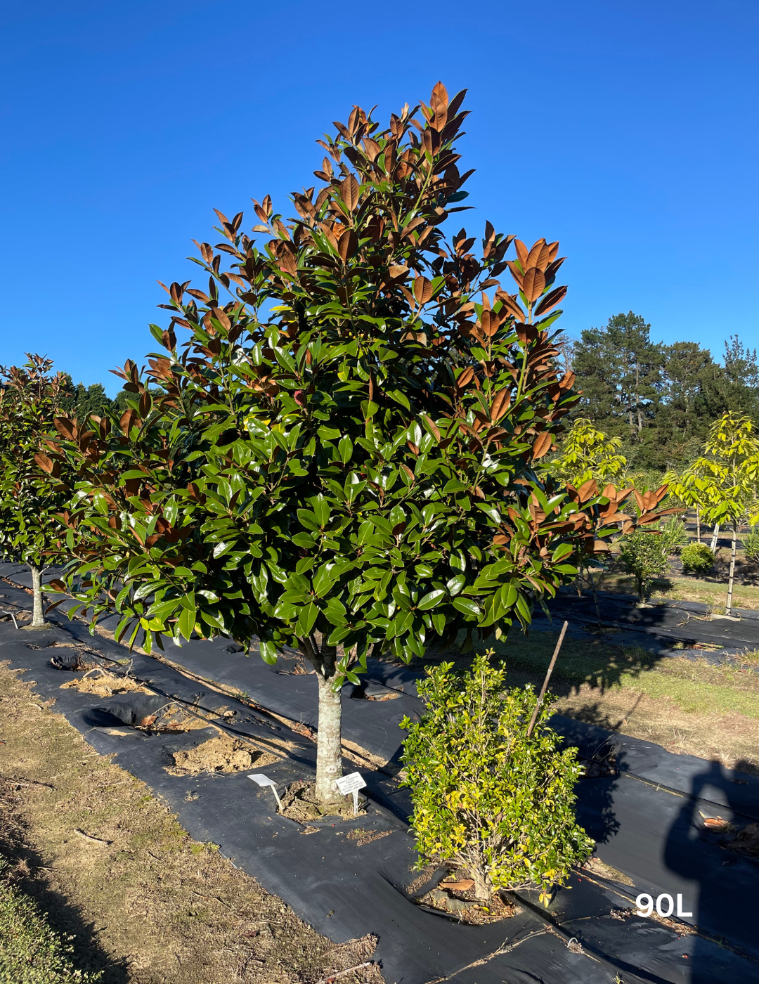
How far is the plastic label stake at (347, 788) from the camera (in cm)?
505.9
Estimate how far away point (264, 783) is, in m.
5.23
